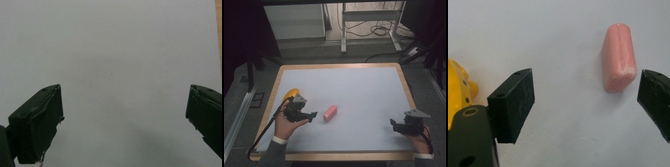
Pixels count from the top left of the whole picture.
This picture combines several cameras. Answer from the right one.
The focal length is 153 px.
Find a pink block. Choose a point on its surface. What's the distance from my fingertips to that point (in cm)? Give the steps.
Where the fingertips would meet: pixel (583, 75), depth ≈ 10.8 cm
Pink block: pixel (618, 57), depth ≈ 17.2 cm
Forward = object depth − fingertip depth = 17.2 − 10.8 = 6.4 cm
Right of the fingertips ≈ 4.2 cm
Down from the fingertips ≈ -2.3 cm
Distance = √(forward² + right² + down²) = √(6.4² + 4.2² + (-2.3)²) = 8.0 cm
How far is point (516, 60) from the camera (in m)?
0.23
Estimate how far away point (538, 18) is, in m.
0.26
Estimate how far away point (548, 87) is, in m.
0.21
